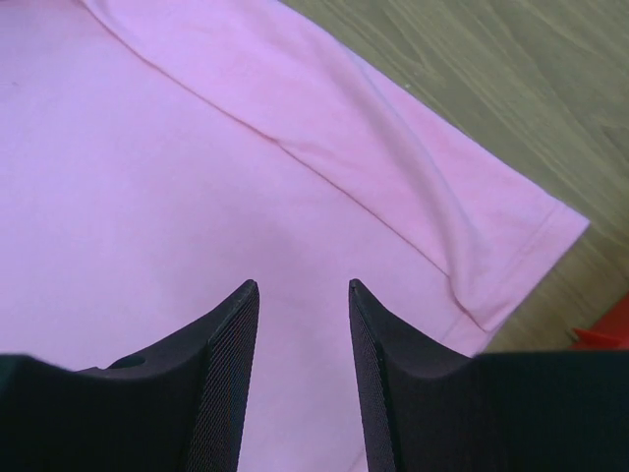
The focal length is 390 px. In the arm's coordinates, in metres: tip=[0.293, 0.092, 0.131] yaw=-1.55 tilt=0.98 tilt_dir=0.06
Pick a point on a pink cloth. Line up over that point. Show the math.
Pink cloth: at (198, 147)
Going straight down, the gripper lands at: (317, 285)
Offset right in the picture ≈ -0.086 m
Offset up in the picture ≈ 0.101 m
Picture right, in the arm's axes = (cos(yaw), sin(yaw)) = (cos(-1.55), sin(-1.55)) = (0.021, -1.000)
Picture up, in the arm's axes = (-sin(yaw), cos(yaw)) = (1.000, 0.021)
Move = offset right × picture right + offset up × picture up = -0.086 × (0.021, -1.000) + 0.101 × (1.000, 0.021) = (0.099, 0.088) m
Goal = tip + move = (0.293, 0.092) + (0.099, 0.088) = (0.392, 0.180) m
Length of the move = √(0.099² + 0.088²) = 0.132 m
Lined up before moving (within 0.02 m)? 0.132 ≥ 0.02, so no
